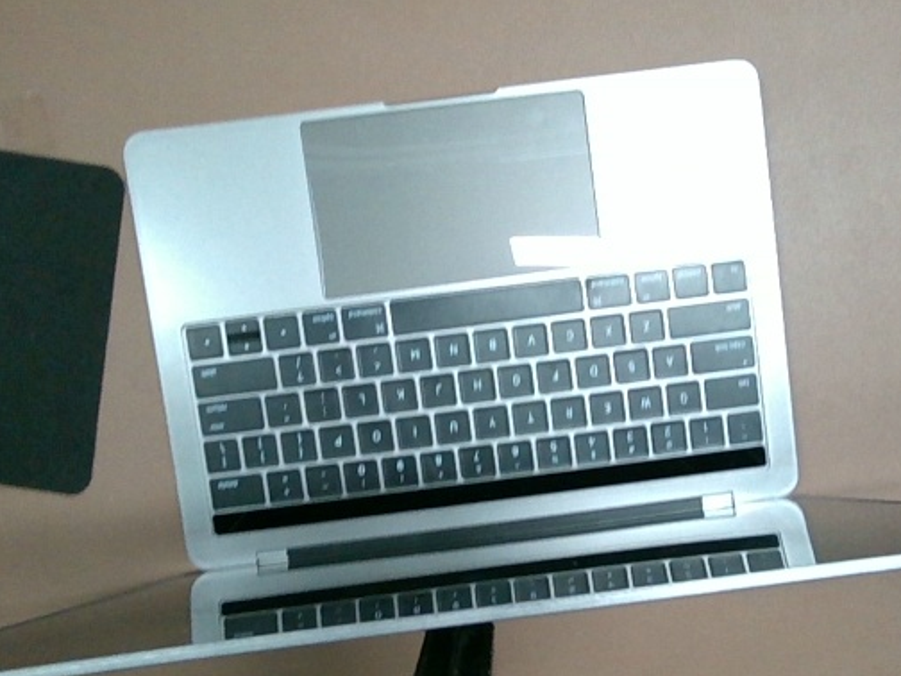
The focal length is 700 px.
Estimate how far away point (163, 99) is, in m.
0.331
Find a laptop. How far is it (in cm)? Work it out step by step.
Position in the image: (469, 335)
Edge pixels: (163, 395), (782, 318)
Apparent size = √((782 - 163)² + (395 - 318)²) = 624 px
Physical size ≈ 30.3 cm
Depth = focal length × physical size / apparent size = 700 × 30.3 / 624 = 34.0 cm
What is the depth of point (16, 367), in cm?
33.7
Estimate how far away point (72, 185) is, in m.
0.332
